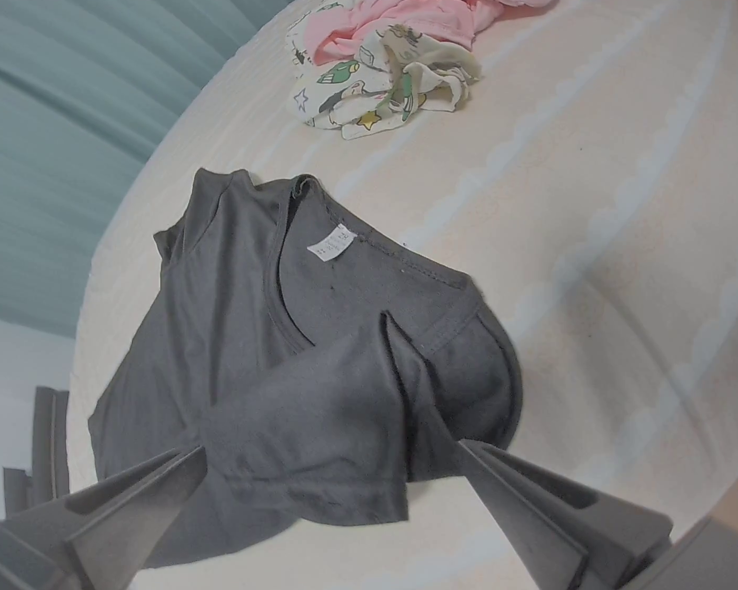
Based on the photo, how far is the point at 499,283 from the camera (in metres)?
0.139

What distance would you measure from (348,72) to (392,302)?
22.8 cm

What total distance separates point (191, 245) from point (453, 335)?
1.026ft

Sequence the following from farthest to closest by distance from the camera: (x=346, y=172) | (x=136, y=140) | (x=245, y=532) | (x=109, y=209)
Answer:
(x=109, y=209) > (x=136, y=140) > (x=346, y=172) > (x=245, y=532)

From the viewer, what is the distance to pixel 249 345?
0.196m

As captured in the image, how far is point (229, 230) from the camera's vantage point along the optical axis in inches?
10.17

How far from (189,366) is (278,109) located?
35.2 centimetres

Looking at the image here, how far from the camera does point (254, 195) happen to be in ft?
0.776

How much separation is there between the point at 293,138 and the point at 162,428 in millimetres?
349

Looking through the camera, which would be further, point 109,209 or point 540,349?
point 109,209

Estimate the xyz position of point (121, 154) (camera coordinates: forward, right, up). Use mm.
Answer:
(993, -1272, 789)

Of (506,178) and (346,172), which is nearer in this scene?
(506,178)

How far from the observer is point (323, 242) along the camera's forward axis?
0.628 feet

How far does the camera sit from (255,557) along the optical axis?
130 mm

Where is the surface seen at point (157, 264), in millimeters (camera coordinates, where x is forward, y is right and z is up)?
(359, -339, 55)

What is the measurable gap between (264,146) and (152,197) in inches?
19.40

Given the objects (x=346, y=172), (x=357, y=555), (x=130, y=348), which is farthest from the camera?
(x=130, y=348)

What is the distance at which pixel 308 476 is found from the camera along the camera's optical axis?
0.446 feet

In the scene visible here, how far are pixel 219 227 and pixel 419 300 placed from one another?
232 millimetres

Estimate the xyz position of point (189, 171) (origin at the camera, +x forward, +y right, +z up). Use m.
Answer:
(0.432, -0.336, 0.246)

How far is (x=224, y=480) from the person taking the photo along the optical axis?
160 millimetres

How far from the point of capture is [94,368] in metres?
0.431

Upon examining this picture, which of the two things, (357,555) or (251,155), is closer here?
(357,555)
